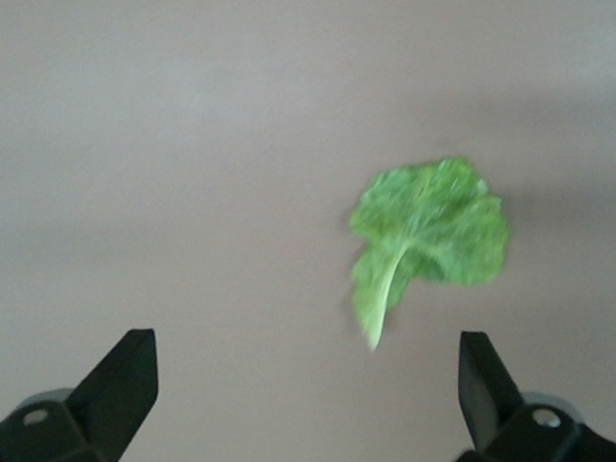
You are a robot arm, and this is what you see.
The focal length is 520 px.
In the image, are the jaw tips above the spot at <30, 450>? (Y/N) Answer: Y
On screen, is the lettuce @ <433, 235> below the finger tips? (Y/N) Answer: N
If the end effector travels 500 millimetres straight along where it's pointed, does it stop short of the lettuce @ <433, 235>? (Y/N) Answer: N
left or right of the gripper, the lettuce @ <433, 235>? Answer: right
